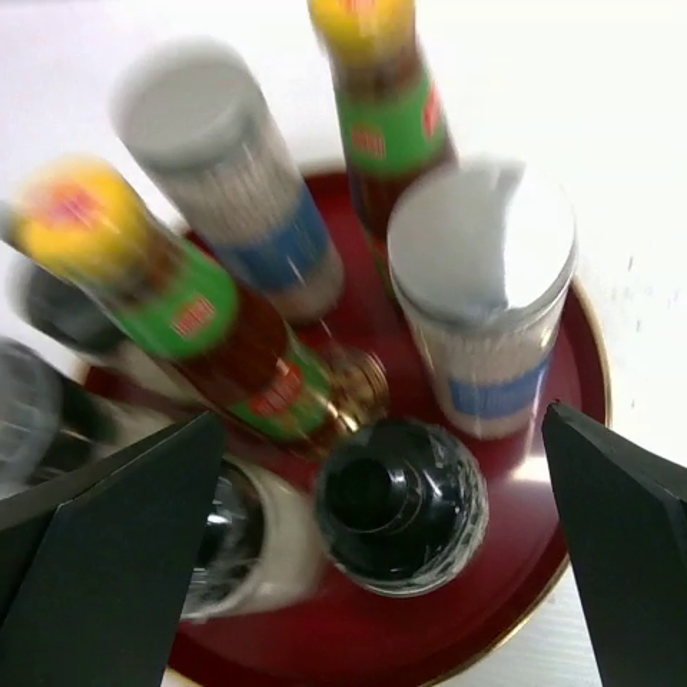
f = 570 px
What is the current distance between the fingertips and the red tray located at (348, 637)?
A) 341 millimeters B) 177 millimeters C) 657 millimeters D) 92 millimeters
=> B)
Does the jar located at (481, 294) lie on the left-hand or right-hand side of the gripper?
A) left B) right
=> B)
tcp to the jar located at (481, 294) along the approach axis, how far
A) 17 millimeters B) 38 millimeters C) 26 millimeters
=> B)
